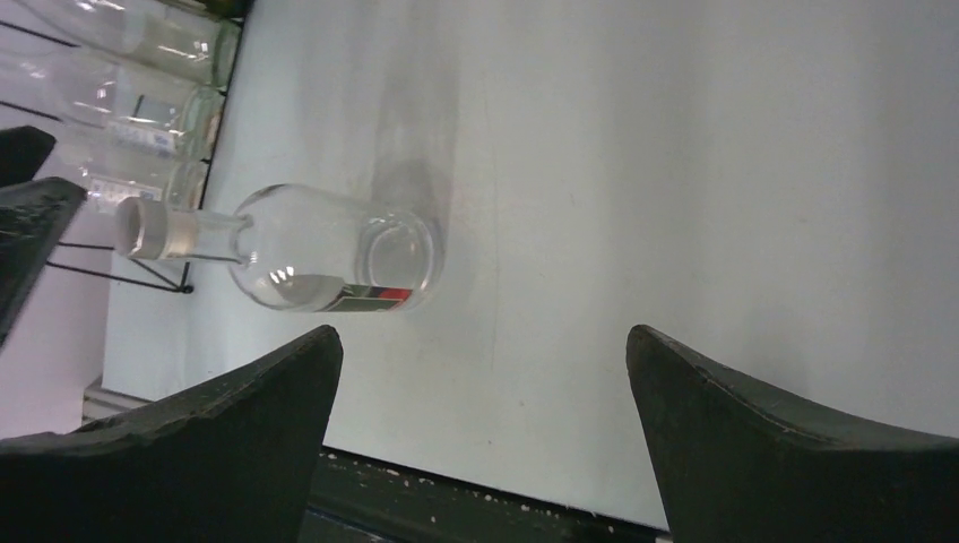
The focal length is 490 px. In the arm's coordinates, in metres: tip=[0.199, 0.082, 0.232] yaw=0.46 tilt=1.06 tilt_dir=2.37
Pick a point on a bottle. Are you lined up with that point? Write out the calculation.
Bottle: at (328, 251)
Going straight down, the gripper lands at: (650, 319)
Gap right in the image ≈ -0.186 m
Gap up in the image ≈ 0.050 m
Image right, in the arm's axes = (cos(yaw), sin(yaw)) = (cos(0.46), sin(0.46)) = (0.896, 0.444)
Image up, in the arm's axes = (-sin(yaw), cos(yaw)) = (-0.444, 0.896)
Move = gap right · image right + gap up · image up = -0.186 · (0.896, 0.444) + 0.050 · (-0.444, 0.896) = (-0.189, -0.038) m
Goal = tip + move = (0.199, 0.082) + (-0.189, -0.038) = (0.010, 0.044) m
Length of the move = √((-0.189)² + (-0.038)²) = 0.193 m
Lined up (within 0.02 m)? 0.193 ≥ 0.02, so no
